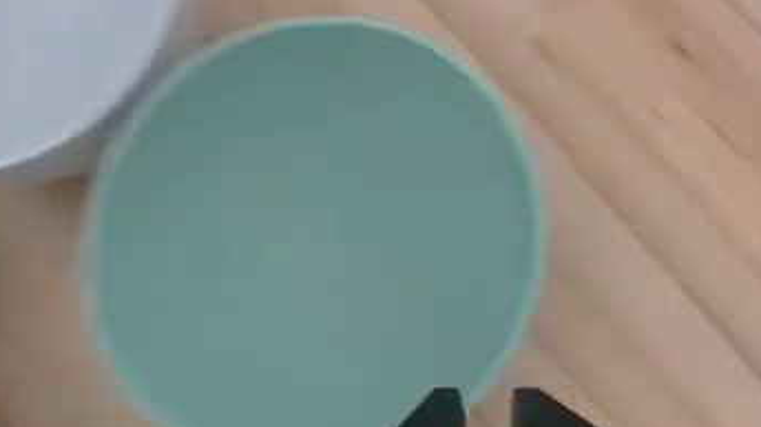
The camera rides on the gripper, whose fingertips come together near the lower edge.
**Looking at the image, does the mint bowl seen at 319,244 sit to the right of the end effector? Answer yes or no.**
no

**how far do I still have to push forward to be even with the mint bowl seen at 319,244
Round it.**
Moving straight along its axis, the tool tip reaches the level of the mint bowl seen at 319,244 after 17 centimetres.

